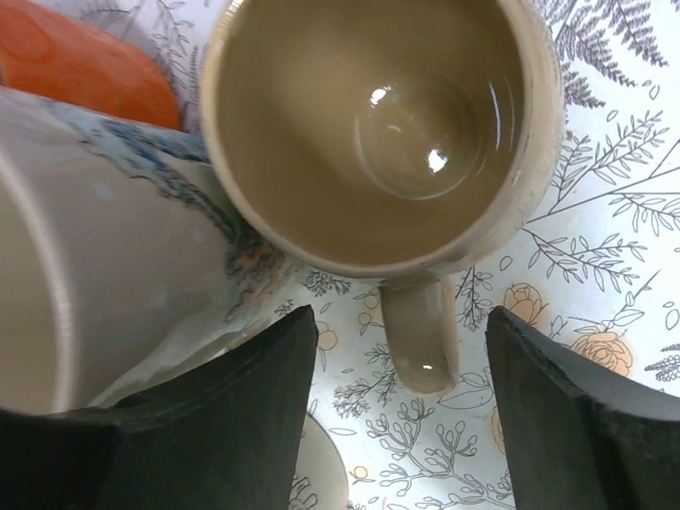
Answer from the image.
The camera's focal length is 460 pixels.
(1) how far do I still have to push forward to be even with the cream mug at (384, 101)
In centimeters, please.
Solution: 8 centimeters
(2) aim check on the cream mug at (384, 101), tolerance 2 centimeters
Solution: no
